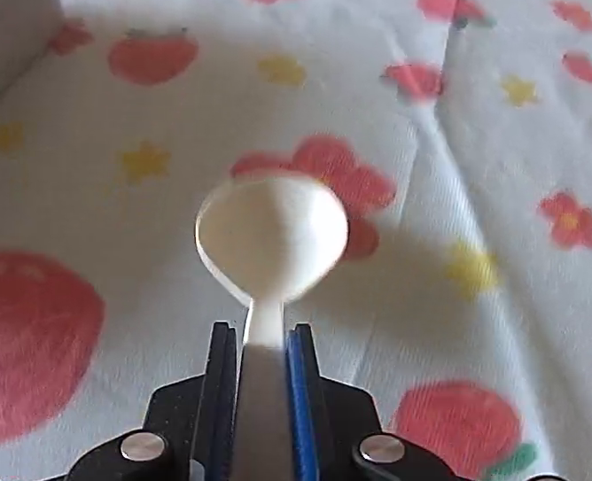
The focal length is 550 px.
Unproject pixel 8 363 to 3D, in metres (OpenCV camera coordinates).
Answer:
(-0.103, 0.046, 0.174)

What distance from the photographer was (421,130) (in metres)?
0.26

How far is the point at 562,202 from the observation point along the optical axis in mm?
244

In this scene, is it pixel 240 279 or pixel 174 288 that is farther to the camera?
pixel 174 288

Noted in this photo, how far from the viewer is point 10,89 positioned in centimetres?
25.6

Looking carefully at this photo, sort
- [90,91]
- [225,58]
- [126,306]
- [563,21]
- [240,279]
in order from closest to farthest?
1. [240,279]
2. [126,306]
3. [90,91]
4. [225,58]
5. [563,21]

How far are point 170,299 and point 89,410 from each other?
0.05 m

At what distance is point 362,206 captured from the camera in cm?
23.0

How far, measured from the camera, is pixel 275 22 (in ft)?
1.00

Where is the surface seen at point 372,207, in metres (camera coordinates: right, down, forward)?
(0.033, -0.014, 0.231)

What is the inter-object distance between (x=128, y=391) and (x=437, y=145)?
0.585ft

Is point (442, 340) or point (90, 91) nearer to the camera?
point (442, 340)

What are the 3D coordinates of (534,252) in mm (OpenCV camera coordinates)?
(105, 6, 225)

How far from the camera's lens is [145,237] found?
21.2 cm

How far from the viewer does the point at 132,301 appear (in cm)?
19.5

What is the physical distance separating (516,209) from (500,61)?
0.12m

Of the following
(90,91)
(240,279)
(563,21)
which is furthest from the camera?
(563,21)

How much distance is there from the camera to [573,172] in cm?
25.6

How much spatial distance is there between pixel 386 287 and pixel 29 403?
13.9cm

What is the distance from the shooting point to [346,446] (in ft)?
0.28

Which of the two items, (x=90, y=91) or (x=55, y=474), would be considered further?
(x=90, y=91)

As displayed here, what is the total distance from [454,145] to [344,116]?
0.06 meters

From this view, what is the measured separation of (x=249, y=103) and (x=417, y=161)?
8.7 cm
